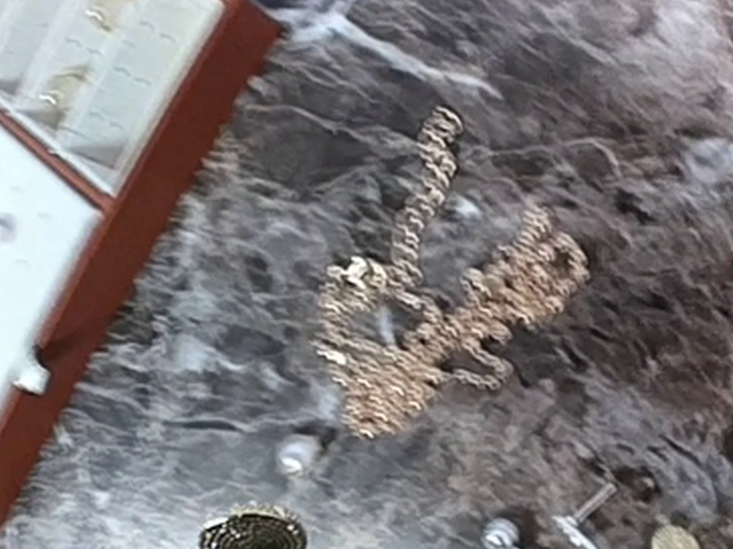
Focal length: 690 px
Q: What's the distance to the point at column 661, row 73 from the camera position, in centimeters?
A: 13.5
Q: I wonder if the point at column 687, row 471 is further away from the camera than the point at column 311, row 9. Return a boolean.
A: False
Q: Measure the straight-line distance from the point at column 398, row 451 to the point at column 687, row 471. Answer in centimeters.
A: 6.3
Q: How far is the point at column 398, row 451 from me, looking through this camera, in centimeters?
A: 15.0
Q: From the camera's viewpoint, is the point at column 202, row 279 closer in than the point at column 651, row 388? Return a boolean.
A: False
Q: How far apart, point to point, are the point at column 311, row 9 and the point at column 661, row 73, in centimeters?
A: 8.6
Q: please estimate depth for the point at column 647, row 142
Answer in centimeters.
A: 13.6
